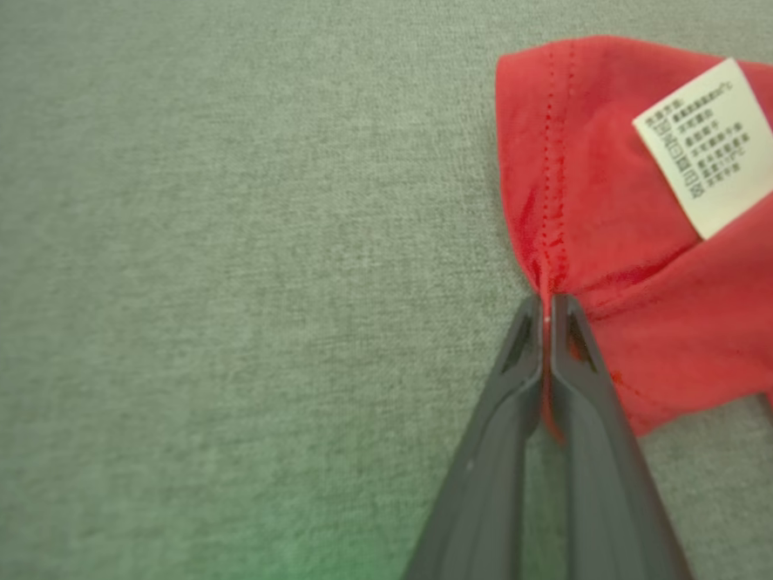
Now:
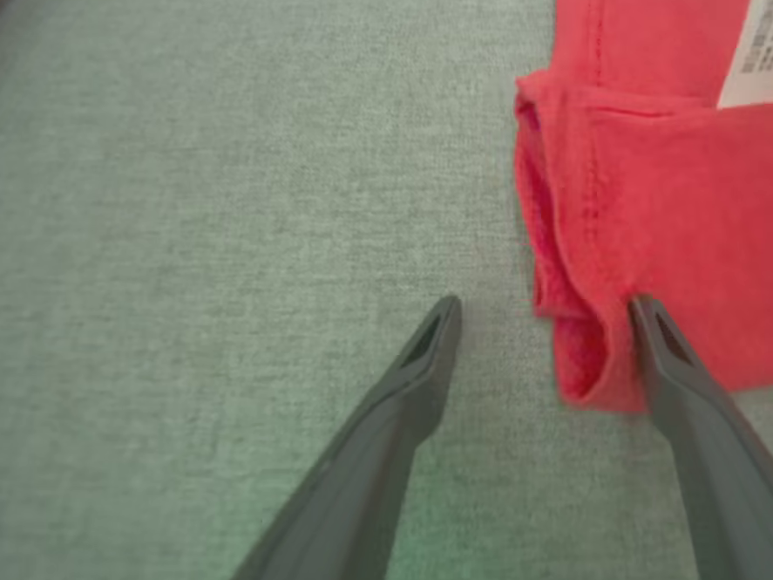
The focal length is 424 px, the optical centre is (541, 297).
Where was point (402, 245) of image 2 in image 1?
[268, 532]
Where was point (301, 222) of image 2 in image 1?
[125, 508]
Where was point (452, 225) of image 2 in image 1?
[339, 487]
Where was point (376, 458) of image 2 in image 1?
on the gripper
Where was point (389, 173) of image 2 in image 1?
[248, 409]
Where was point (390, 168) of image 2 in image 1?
[250, 401]
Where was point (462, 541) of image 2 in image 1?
out of view
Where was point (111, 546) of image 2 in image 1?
out of view
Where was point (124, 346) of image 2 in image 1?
out of view
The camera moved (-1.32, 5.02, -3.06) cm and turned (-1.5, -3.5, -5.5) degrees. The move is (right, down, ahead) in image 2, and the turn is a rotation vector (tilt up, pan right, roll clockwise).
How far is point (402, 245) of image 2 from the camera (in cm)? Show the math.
Match in image 1: (268, 532)
Lens distortion: too large to triangulate
Estimated depth ≈ 11.1 cm
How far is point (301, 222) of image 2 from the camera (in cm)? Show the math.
Match in image 1: (125, 508)
Lens distortion: too large to triangulate
Estimated depth ≈ 11.1 cm
